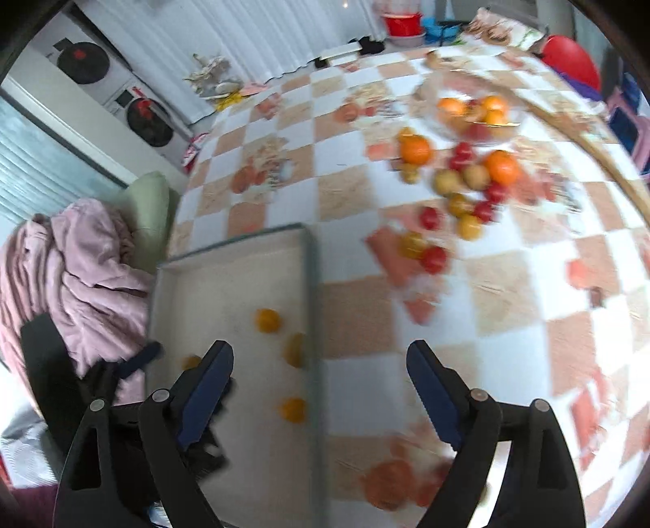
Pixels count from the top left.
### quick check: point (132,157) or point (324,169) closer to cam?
point (324,169)

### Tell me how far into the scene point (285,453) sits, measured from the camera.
approximately 17.8 centimeters

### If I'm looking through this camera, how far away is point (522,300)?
approximately 15.2 centimeters

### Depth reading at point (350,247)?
approximately 22.7 centimeters

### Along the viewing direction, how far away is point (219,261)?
approximately 26.9 centimeters

